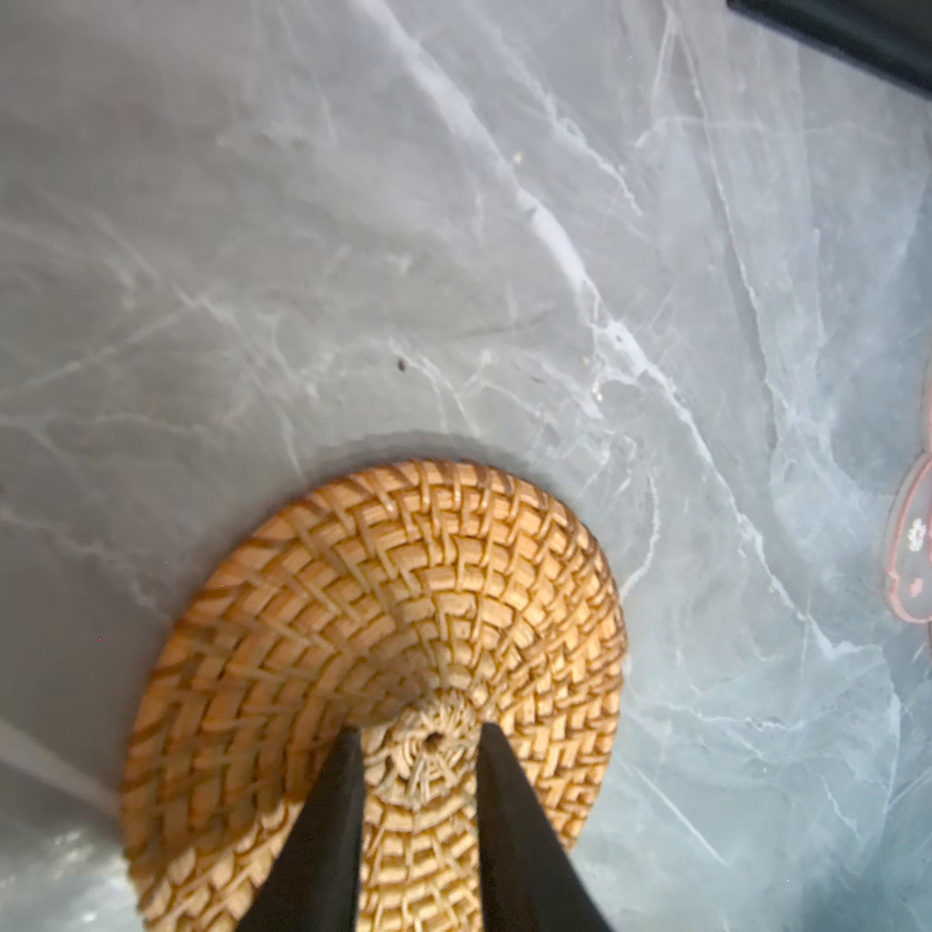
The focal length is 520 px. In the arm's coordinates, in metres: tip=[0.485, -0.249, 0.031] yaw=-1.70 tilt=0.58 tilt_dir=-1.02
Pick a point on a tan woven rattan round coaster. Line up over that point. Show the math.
Tan woven rattan round coaster: at (387, 614)
Where the gripper would land: (398, 735)
Gap right in the picture ≈ -0.002 m
Gap up in the picture ≈ 0.023 m
Picture right, in the arm's axes = (cos(yaw), sin(yaw)) = (cos(-1.70), sin(-1.70)) = (-0.129, -0.992)
Picture up, in the arm's axes = (-sin(yaw), cos(yaw)) = (0.992, -0.129)
Move = gap right × picture right + gap up × picture up = -0.002 × (-0.129, -0.992) + 0.023 × (0.992, -0.129) = (0.023, -0.001) m
Goal = tip + move = (0.485, -0.249) + (0.023, -0.001) = (0.508, -0.250) m
Distance to move = √(0.023² + (-0.001)²) = 0.023 m
Lined up to begin with (within 0.02 m)? 0.023 ≥ 0.02, so no
